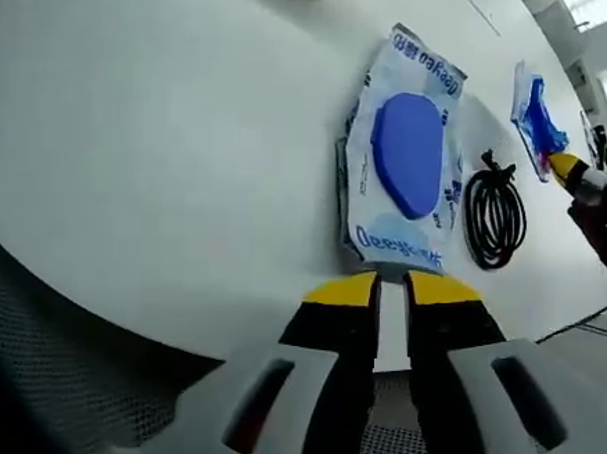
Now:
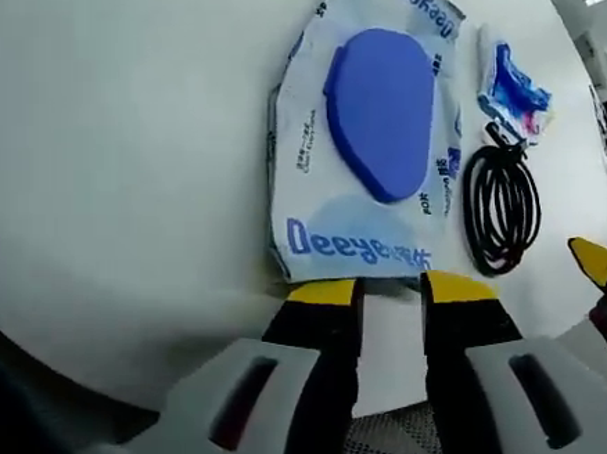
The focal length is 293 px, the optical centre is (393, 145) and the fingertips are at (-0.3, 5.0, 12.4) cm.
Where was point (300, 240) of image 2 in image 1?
[364, 238]
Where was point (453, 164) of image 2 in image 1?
[456, 192]
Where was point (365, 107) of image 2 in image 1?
[398, 152]
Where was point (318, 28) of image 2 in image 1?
[366, 95]
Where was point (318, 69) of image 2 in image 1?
[367, 125]
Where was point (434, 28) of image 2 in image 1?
[443, 88]
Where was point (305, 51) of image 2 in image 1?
[360, 114]
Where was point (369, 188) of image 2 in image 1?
[402, 209]
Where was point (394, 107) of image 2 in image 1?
[416, 151]
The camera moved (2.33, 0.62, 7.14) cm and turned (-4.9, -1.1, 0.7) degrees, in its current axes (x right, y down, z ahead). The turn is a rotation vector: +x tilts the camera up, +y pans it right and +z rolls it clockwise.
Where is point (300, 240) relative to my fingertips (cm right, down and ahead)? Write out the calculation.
Same point in image 1: (364, 238)
Lens distortion: small
Corrected for the turn = (364, 238) rotated by (4.9, 1.1, -0.7) degrees = (371, 211)
Parallax in x = 371 − 300 = 71 px
Pixels from centre = 371 − 393 = -22 px
Depth = (focal length × move right − pixels from centre × move ahead) / parallax = (293 × 2.33 − (-22) × 7.14) / 71 = (682.69 − (-157.08)) / 71 = 839.77 / 71 = 11.8 cm
Right of the camera ≈ -4.0 cm
Down from the camera ≈ 4.1 cm
Offset = (right, down, depth) − fingertips = (-4.0, 4.1, 11.8) − (-0.3, 5.0, 12.4) = (-3.7, -0.9, -0.6) cm
Between the fingers? maybe
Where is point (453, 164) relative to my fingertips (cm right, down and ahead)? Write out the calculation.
Same point in image 1: (456, 192)
Lens distortion: small
Corrected for the turn = (456, 192) rotated by (4.9, 1.1, -0.7) degrees = (462, 166)
Parallax in x = 462 − 453 = 9 px, too small to triangulate
Estimated depth ≈ 20.3 cm
Right of the camera = (x − centre x) × depth / focal length = (453 − 393) × 20.3 / 293 = 4.2 cm
Down from the camera = (y − centre y) × depth / focal length = (164 − 145) × 20.3 / 293 = 1.3 cm
Offset = (right, down, depth) − fingertips = (4.2, 1.3, 20.3) − (-0.3, 5.0, 12.4) = (4.5, -3.7, 7.9) cm
Between the fingers? no
